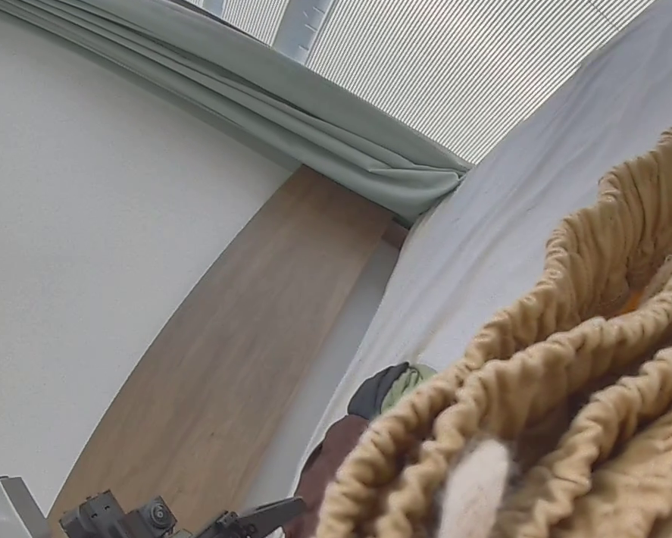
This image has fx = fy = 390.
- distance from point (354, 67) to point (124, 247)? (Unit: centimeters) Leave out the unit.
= 88.8
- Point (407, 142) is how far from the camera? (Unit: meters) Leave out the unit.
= 1.276
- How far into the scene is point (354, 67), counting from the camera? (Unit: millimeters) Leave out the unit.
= 1254
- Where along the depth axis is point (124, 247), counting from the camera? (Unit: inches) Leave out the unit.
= 45.1
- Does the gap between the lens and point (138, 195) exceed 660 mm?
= yes
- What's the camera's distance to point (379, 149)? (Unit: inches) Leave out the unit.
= 51.5
